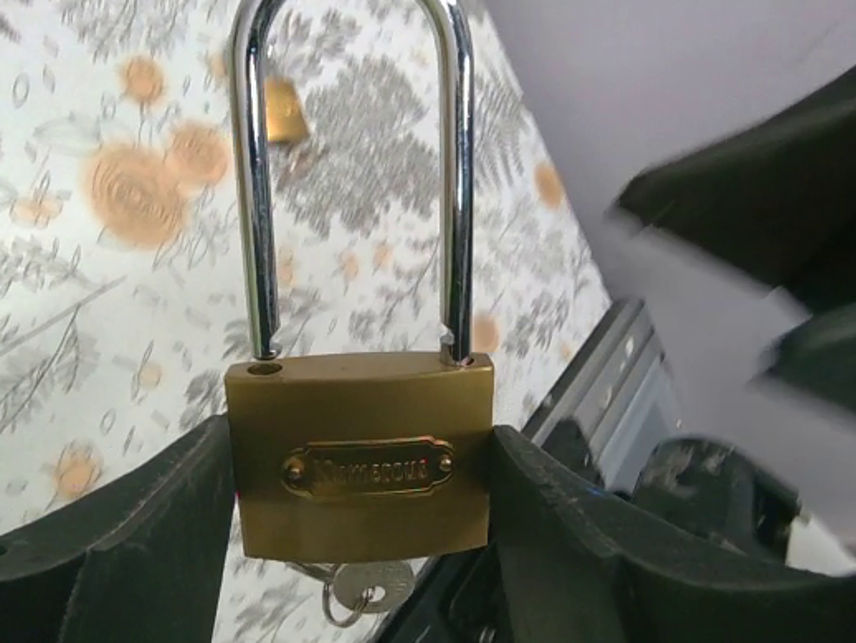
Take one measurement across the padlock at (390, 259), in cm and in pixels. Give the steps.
True size ≈ 4.7 cm
Endpoints: (245, 259), (470, 259)
Size in the image = 470 − 245 = 225 px
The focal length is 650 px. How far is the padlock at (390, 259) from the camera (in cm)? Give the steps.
Depth = focal length × true size / size in the image = 650 × 4.7 / 225 = 13.6 cm
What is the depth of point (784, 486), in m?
0.343
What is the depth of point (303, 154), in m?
0.347
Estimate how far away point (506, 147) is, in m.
0.498
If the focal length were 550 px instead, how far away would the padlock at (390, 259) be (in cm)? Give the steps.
Depth = focal length × true size / size in the image = 550 × 4.7 / 225 = 11.5 cm
